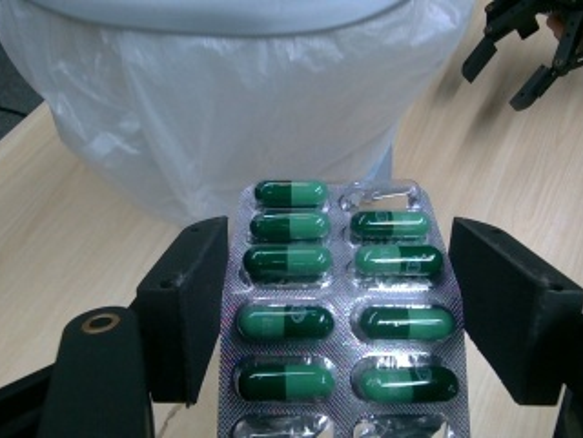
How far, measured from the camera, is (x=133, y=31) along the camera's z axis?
6.27 inches

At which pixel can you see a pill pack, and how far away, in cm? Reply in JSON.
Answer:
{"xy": [343, 302], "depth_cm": 8.1}

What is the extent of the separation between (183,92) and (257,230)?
4.28 inches

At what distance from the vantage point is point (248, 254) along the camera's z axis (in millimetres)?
83

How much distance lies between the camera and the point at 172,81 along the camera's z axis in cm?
16.8

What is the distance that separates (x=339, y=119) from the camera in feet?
0.64

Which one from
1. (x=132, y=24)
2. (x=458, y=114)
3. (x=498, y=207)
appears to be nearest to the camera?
(x=132, y=24)

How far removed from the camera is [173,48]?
160 mm

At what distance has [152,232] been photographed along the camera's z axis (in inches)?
15.14

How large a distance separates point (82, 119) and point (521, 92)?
1.167ft

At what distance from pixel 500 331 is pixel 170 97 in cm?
15.5

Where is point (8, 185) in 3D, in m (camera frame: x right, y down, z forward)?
(-0.294, -0.035, 0.418)

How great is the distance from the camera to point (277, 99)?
17.2cm

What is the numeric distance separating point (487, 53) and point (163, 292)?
0.42 meters

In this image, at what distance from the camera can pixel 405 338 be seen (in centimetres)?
7.5

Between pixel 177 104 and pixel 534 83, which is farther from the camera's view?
pixel 534 83

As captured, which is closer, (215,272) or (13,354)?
(215,272)

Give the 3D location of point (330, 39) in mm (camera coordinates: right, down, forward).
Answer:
(16, -71, 156)
